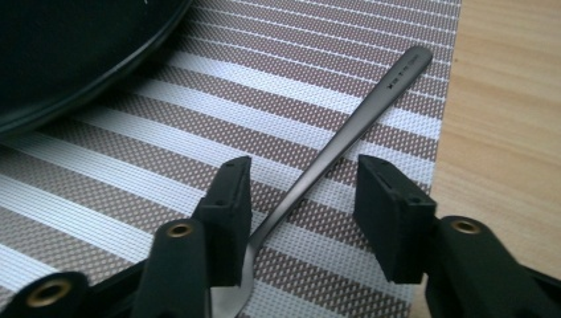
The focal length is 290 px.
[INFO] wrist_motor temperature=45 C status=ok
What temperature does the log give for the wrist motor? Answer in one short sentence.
The log gives the wrist motor temperature as 45 C.

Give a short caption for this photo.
Gripper reaching for metal cutlery

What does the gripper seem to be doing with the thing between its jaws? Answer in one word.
Grasping

Give me the range from the camera to the steel spoon at <371, 110>. [cm] Round it.
13 cm

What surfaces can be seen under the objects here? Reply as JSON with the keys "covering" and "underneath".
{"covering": "striped woven mat", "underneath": "light wood"}

In this image, which is closer: the striped placemat at <197, 100> or the point at <469, 289>?
the point at <469, 289>

